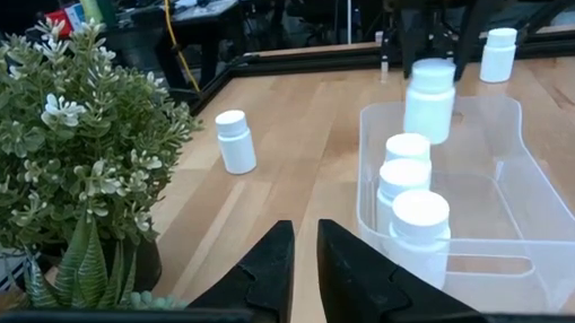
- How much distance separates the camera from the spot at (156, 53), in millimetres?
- The spot at (156, 53) sits about 2428 millimetres away.
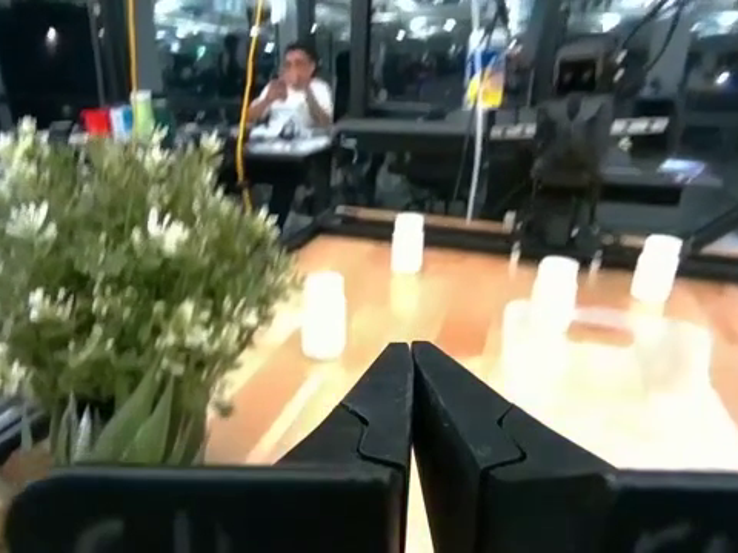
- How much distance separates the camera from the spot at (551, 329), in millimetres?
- The spot at (551, 329) sits about 413 millimetres away.
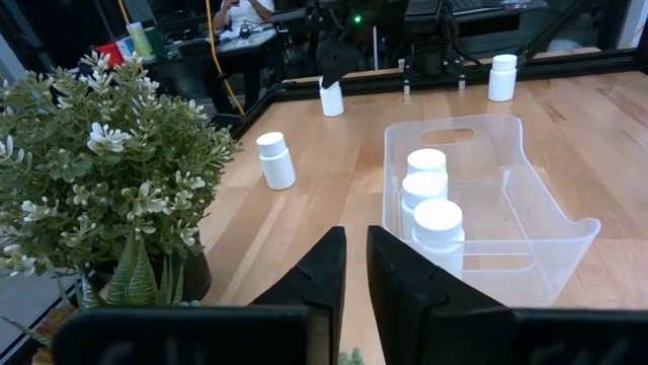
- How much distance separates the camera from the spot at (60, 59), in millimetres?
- The spot at (60, 59) sits about 3528 millimetres away.
